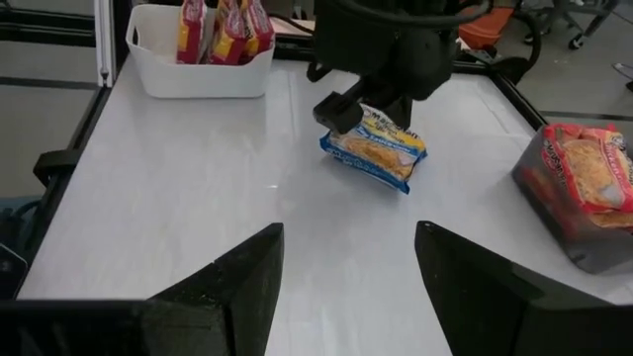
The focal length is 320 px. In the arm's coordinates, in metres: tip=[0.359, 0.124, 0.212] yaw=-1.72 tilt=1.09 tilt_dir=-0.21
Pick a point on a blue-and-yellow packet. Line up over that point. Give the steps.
Blue-and-yellow packet: at (374, 146)
Where the gripper would land: below the picture
Error right in the picture ~ 0.081 m
Error up in the picture ~ 0.245 m
Picture right, in the arm's axes = (cos(yaw), sin(yaw)) = (cos(-1.72), sin(-1.72)) = (-0.149, -0.989)
Picture up, in the arm's axes = (-sin(yaw), cos(yaw)) = (0.989, -0.149)
Move = error right * picture right + error up * picture up = 0.081 * (-0.149, -0.989) + 0.245 * (0.989, -0.149) = (0.230, -0.117) m
New position = tip + move = (0.359, 0.124) + (0.230, -0.117) = (0.589, 0.007) m
Length of the move = sqrt(0.230**2 + (-0.117)**2) = 0.258 m
Lined up before moving (within 0.02 m)? 0.258 >= 0.02, so no
